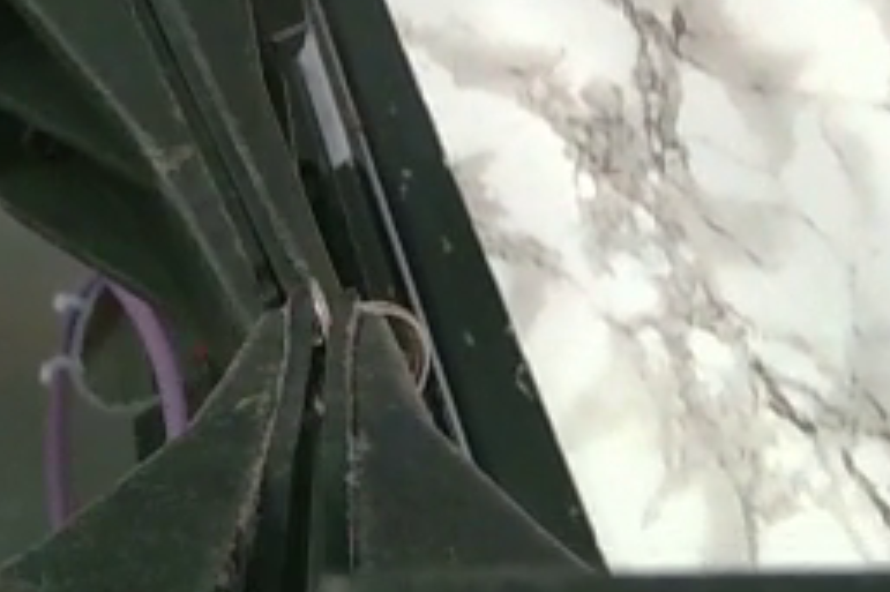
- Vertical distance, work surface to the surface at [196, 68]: 10.4 inches
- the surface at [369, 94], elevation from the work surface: 0.0 inches
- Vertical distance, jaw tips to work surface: 9.9 inches
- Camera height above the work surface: 14.0 inches
